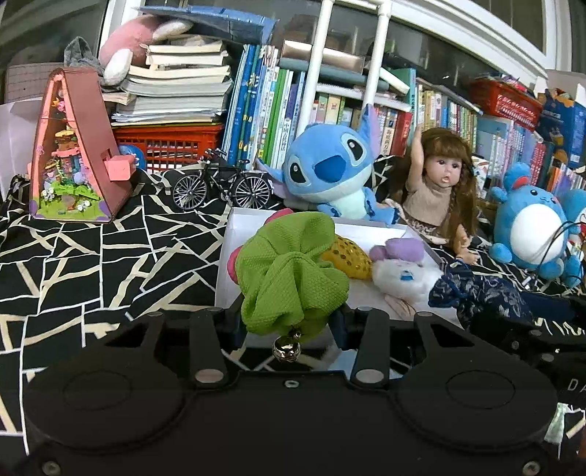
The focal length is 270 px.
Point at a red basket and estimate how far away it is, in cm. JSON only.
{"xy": [169, 143], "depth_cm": 43.6}
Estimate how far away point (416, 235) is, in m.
0.422
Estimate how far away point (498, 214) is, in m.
0.485
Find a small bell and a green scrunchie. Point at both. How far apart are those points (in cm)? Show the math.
Small bell: pixel (286, 349), depth ≈ 12.4 cm
Green scrunchie: pixel (289, 271), depth ≈ 11.5 cm
Offset across the image ≈ 4.0 cm
Depth offset = 12.4 - 11.5 = 0.9 cm
Straight-line distance = √(offset across the image² + depth offset²) = √(4.0² + 0.9²) = 4.1 cm
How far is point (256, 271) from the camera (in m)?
0.134
